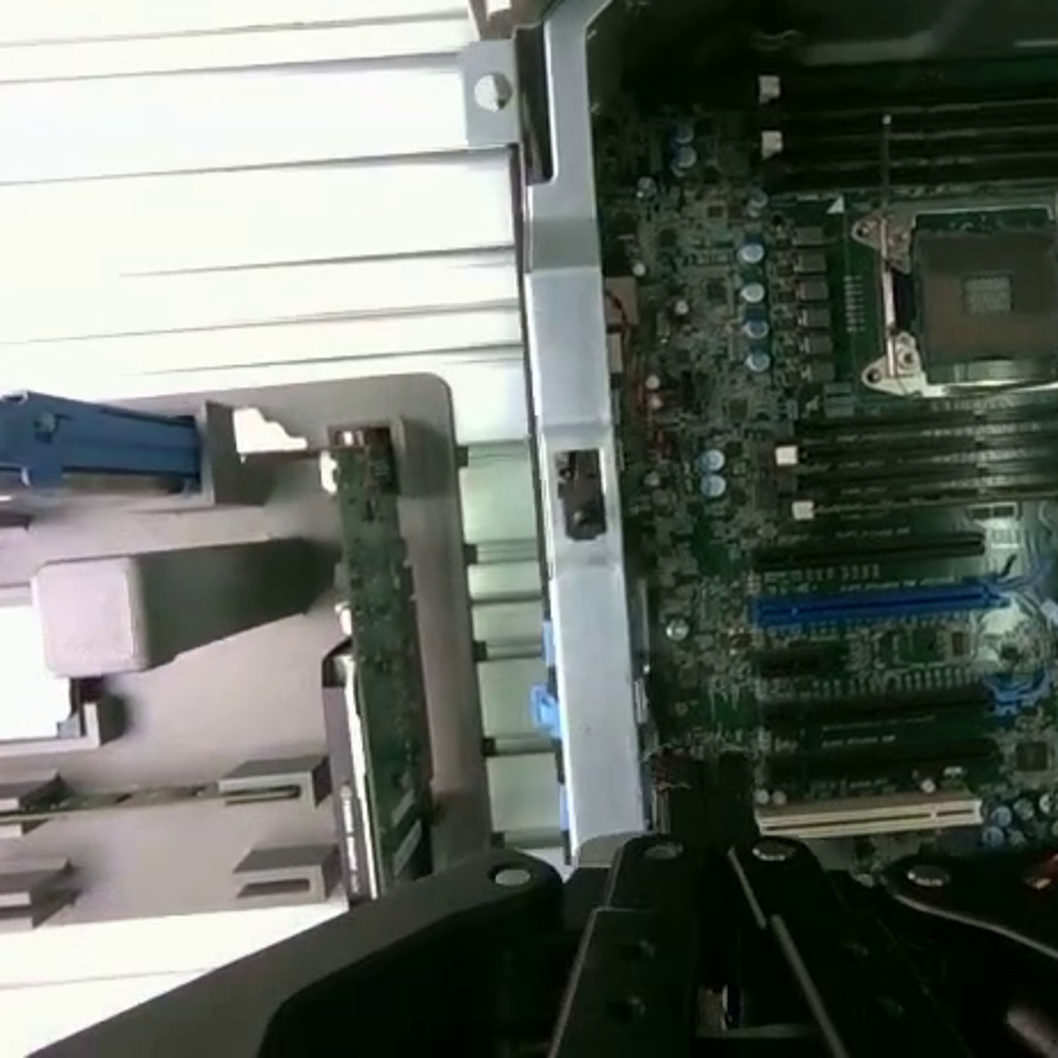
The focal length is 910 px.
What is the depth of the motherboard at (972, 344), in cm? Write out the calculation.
True size ≈ 30.3 cm
Opposite edges: (961, 65), (994, 844)
Size in pixels = √((994 − 961)² + (844 − 65)²) = 780 px
Distance from the camera = focal length × true size ÷ size in pixels = 910 × 30.3 ÷ 780 = 35.4 cm
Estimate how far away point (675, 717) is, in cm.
35.3
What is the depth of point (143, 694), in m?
0.358
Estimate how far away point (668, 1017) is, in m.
0.072
